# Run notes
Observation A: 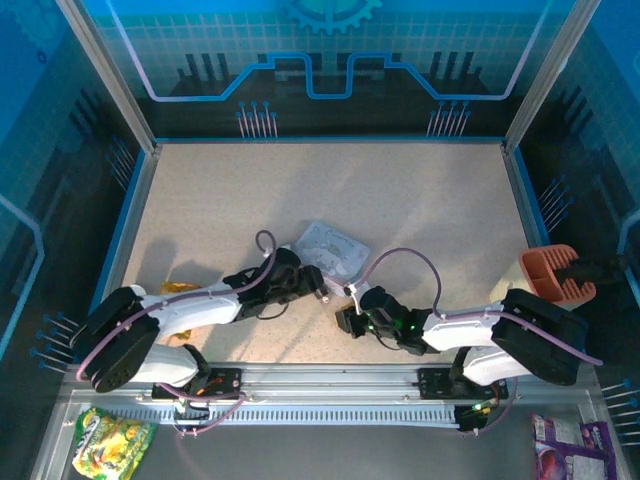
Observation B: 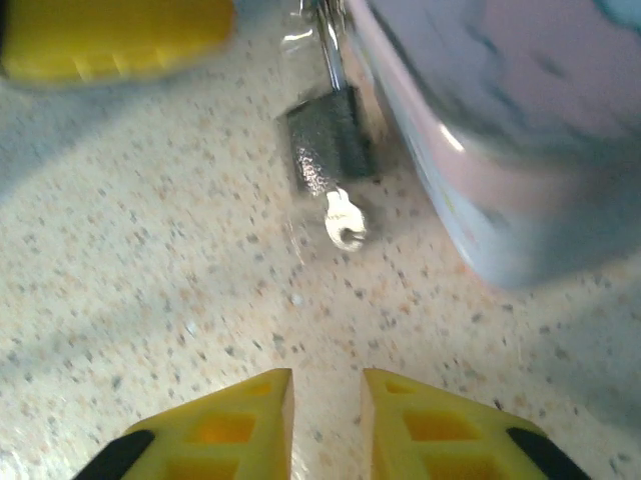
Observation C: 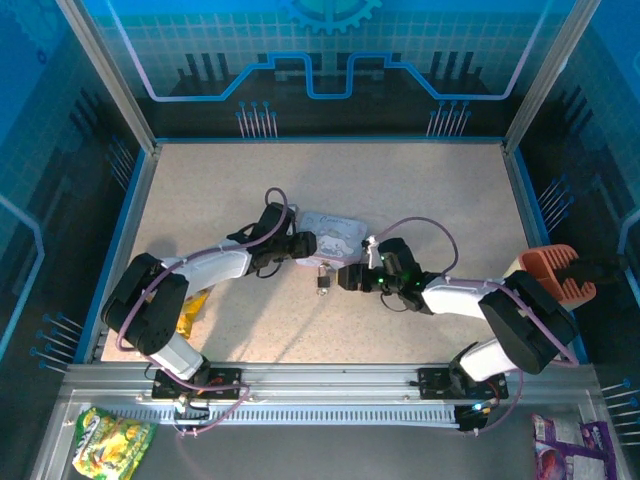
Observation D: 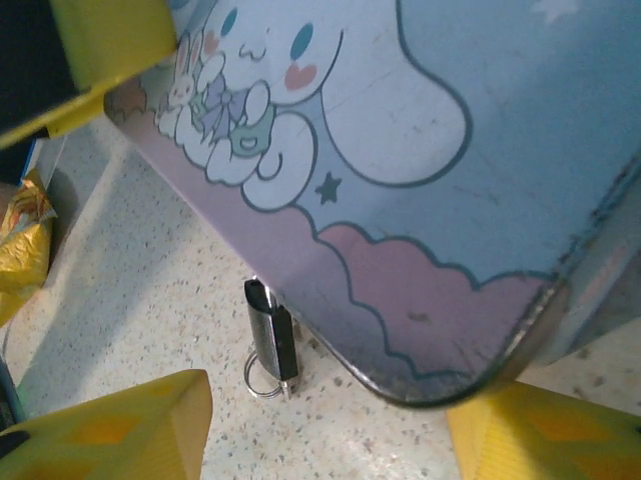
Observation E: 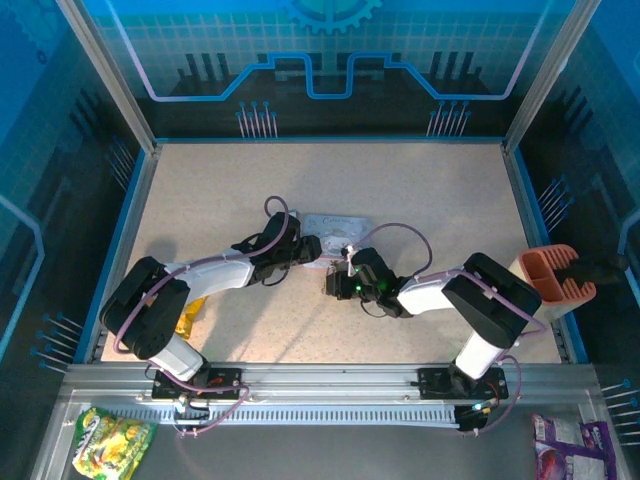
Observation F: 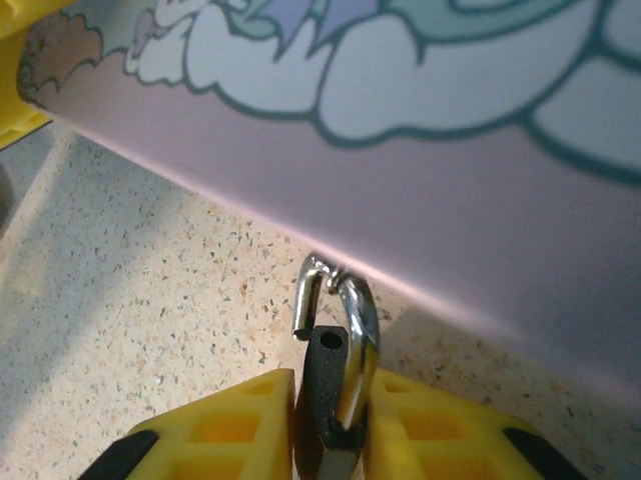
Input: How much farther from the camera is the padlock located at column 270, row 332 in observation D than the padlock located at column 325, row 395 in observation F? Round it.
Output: 0.07m
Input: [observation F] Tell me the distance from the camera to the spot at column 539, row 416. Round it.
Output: 0.08m
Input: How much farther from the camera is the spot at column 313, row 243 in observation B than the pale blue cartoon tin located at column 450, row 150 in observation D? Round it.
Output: 0.07m
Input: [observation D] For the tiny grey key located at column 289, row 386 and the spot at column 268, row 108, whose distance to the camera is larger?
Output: the tiny grey key located at column 289, row 386
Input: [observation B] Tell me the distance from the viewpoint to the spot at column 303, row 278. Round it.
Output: 0.13m
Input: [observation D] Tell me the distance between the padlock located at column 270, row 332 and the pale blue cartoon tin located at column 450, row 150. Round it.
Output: 0.10m
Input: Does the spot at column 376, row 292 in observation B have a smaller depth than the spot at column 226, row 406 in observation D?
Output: yes
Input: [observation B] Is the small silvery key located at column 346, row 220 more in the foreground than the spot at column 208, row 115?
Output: yes
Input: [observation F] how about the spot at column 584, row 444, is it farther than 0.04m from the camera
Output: yes
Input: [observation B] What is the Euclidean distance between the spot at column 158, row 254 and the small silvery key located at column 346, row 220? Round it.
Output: 0.08m
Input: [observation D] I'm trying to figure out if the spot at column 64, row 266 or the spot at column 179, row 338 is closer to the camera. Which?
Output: the spot at column 179, row 338
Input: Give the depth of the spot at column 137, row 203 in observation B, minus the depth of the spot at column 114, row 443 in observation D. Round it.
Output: 0.11m
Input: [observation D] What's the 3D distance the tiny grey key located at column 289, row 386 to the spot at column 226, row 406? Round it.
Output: 0.04m
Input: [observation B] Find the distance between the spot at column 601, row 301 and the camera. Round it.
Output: 0.10m
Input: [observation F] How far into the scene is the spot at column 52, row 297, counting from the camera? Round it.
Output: 0.23m
